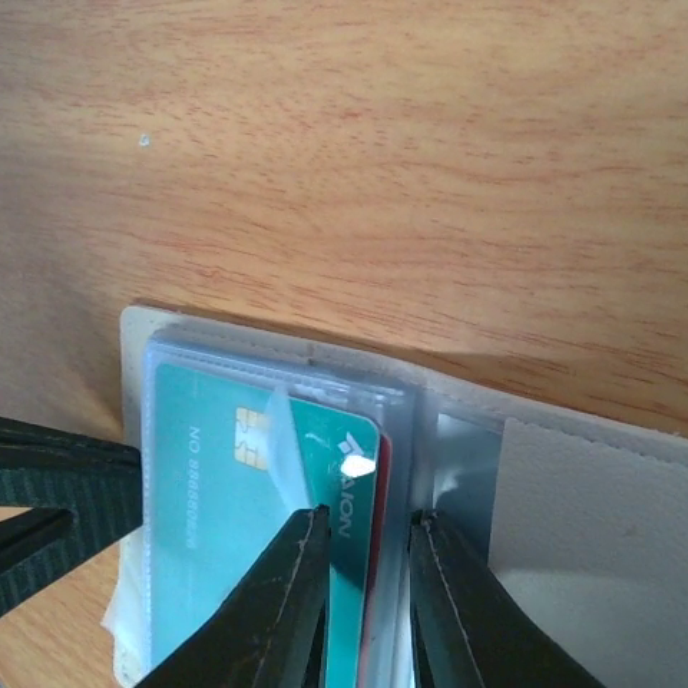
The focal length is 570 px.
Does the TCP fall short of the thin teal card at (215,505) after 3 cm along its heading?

no

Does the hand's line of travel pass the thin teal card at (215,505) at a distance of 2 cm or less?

no

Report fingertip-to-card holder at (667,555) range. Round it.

about 5 cm

